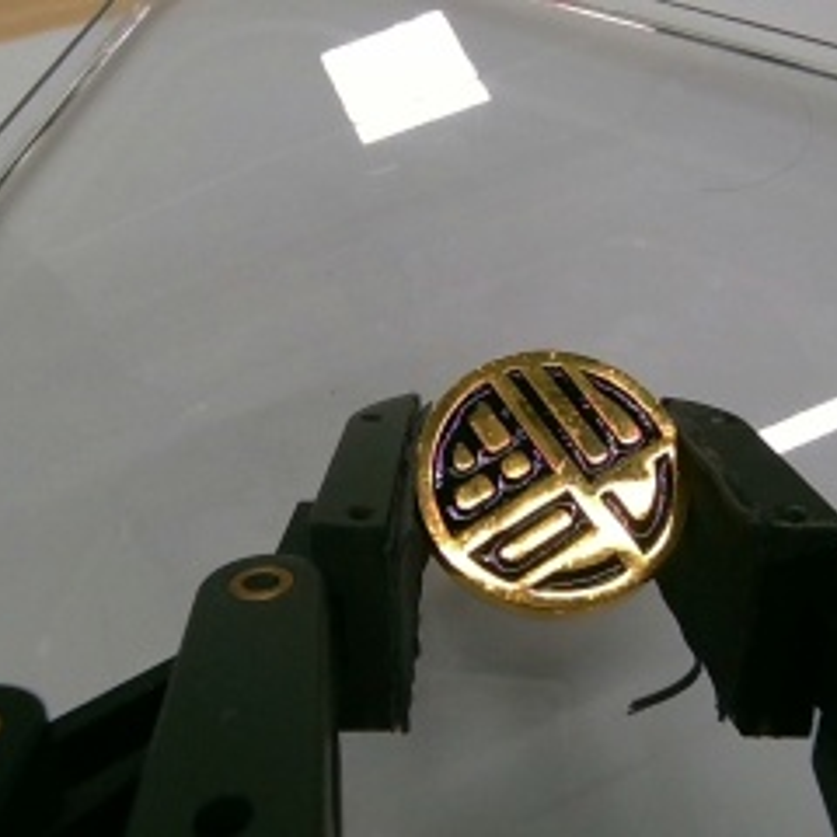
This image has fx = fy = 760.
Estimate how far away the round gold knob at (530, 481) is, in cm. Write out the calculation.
True size ≈ 3.0 cm
Endpoints: (416, 481), (678, 481)
Apparent size = 678 − 416 = 262 px
Distance from the camera = focal length × true size / apparent size = 760 × 3.0 / 262 = 8.7 cm
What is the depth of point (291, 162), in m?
0.17
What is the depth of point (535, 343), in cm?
14.9
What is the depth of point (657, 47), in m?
0.18
